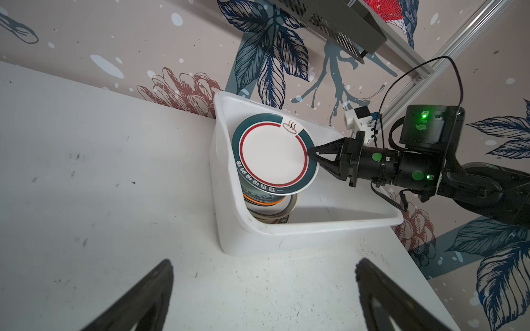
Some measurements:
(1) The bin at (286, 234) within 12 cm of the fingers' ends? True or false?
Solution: false
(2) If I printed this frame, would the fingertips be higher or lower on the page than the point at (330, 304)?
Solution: higher
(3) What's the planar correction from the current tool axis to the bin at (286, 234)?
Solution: right: 3.2 cm, then down: 9.9 cm
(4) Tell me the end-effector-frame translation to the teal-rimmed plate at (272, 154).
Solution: right: 2.3 cm, then down: 7.4 cm, then forward: 28.9 cm
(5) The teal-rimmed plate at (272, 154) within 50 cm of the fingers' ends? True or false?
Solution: true
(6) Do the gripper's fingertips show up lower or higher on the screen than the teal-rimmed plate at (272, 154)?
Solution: lower
